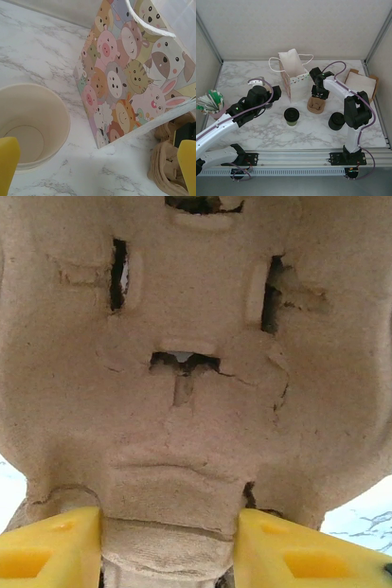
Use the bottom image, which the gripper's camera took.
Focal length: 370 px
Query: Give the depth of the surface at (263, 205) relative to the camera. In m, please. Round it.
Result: Around 0.10 m.
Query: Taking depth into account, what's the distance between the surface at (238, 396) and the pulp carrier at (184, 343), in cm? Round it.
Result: It's about 2 cm.
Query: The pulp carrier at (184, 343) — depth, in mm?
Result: Close to 111 mm.
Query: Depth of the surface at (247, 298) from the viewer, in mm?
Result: 109 mm or so.
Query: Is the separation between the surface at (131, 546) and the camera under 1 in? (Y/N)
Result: N
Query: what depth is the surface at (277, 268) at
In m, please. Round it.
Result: The camera is 0.11 m from the surface at (277, 268).
